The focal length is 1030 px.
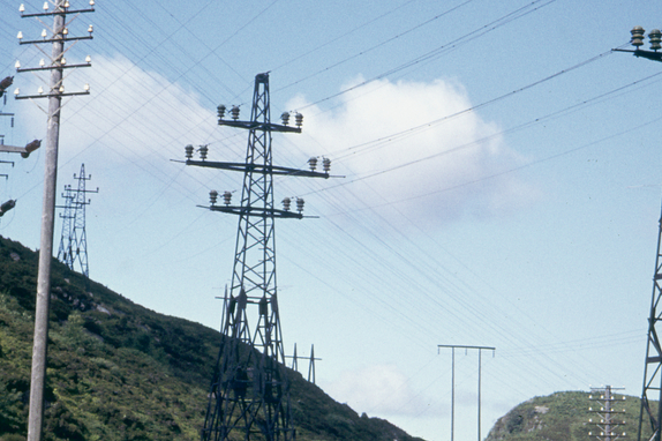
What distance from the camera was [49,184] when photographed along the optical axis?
23248 millimetres

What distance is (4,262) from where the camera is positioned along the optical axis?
3083 inches

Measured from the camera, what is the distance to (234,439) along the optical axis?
7237cm

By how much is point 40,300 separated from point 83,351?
158ft

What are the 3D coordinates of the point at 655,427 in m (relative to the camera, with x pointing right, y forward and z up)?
(8.59, 27.22, -5.47)

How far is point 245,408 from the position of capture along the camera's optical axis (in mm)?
41372

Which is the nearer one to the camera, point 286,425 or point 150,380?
point 286,425

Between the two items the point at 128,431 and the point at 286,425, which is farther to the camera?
the point at 128,431

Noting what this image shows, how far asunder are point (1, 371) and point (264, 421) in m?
14.3

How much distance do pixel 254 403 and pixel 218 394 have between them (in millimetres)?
1476

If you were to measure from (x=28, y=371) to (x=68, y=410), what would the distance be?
4.01m

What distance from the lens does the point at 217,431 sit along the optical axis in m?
41.2

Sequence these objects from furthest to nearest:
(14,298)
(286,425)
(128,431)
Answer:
1. (14,298)
2. (128,431)
3. (286,425)

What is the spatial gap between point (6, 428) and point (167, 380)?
3048cm

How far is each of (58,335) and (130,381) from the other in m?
7.35

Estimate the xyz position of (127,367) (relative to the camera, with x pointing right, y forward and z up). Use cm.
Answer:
(-1401, 7121, -1012)

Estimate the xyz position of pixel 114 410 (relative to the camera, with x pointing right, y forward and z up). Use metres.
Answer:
(-11.92, 57.07, -10.45)

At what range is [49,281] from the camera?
75.1 feet

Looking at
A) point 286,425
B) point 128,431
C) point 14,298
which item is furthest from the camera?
point 14,298

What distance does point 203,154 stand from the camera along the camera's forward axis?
4251cm

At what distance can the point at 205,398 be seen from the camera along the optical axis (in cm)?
7390

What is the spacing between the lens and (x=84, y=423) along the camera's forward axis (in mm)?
52633
